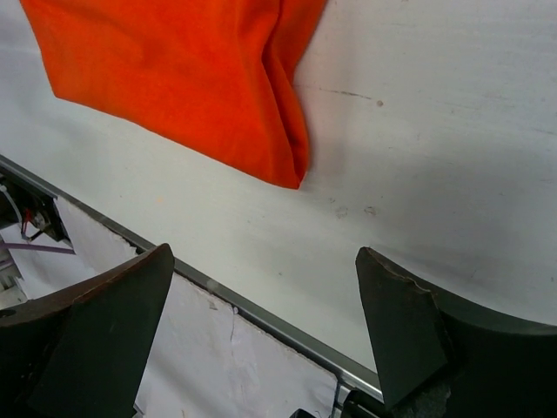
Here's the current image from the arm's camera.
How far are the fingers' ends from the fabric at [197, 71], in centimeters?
Around 9.0 cm, I'd say.

